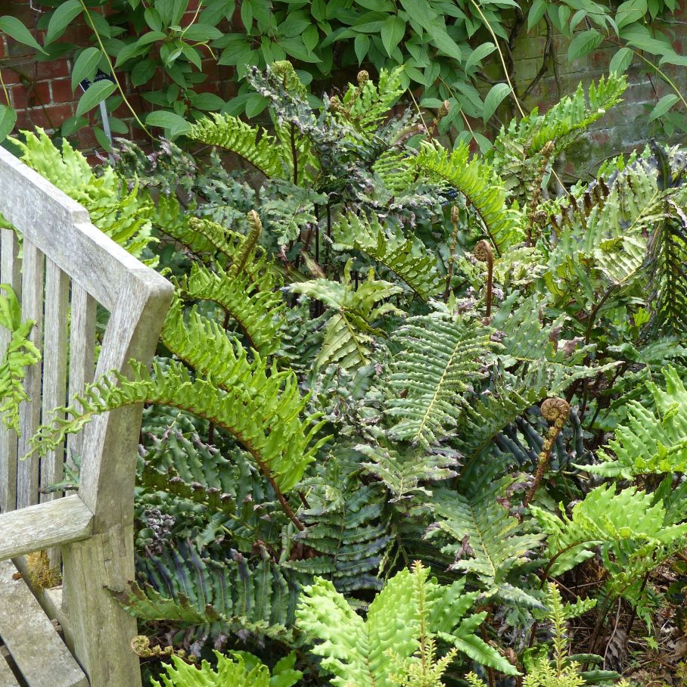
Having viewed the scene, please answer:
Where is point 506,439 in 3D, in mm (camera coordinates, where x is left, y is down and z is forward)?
(-300, 177, 1611)

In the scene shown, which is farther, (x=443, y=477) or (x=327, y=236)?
(x=327, y=236)

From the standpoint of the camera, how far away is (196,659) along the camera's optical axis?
4.72ft

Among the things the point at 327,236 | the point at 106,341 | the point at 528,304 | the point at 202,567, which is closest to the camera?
the point at 106,341

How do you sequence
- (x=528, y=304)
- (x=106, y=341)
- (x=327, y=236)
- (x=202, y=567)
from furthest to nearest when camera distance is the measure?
(x=327, y=236) > (x=528, y=304) > (x=202, y=567) > (x=106, y=341)

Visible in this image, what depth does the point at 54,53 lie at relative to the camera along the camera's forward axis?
9.61ft

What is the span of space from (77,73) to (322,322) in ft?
4.79

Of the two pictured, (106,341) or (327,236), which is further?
(327,236)

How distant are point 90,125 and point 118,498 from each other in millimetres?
2071

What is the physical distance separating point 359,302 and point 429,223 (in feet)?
1.61

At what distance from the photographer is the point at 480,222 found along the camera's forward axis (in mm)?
2195

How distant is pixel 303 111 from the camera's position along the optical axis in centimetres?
213

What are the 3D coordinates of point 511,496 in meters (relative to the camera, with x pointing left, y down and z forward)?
(-0.30, 0.28, 1.58)

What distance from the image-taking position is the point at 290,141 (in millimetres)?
2184

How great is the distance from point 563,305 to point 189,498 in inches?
36.8

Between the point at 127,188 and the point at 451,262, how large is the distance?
796mm

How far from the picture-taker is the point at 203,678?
123 centimetres

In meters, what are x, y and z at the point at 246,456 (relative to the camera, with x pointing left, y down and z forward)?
(0.17, 0.20, 1.57)

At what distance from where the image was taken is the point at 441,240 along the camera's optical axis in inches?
86.3

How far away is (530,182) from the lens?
253cm

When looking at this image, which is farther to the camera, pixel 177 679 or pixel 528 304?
pixel 528 304

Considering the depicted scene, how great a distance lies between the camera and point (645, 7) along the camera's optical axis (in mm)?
3577

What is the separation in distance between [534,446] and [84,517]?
2.65 feet
